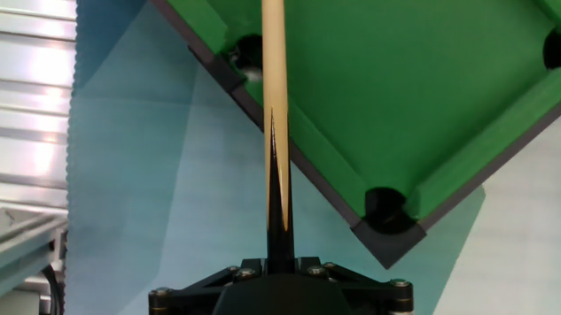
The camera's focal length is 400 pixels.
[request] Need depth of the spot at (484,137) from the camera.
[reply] Approximately 280 millimeters.
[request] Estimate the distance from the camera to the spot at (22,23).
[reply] 337 millimeters or so.
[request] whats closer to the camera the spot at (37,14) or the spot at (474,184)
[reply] The spot at (474,184) is the nearer one.
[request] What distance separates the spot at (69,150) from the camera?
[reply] Roughly 345 millimeters from the viewpoint.
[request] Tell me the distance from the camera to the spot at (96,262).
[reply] 353 millimeters, roughly.
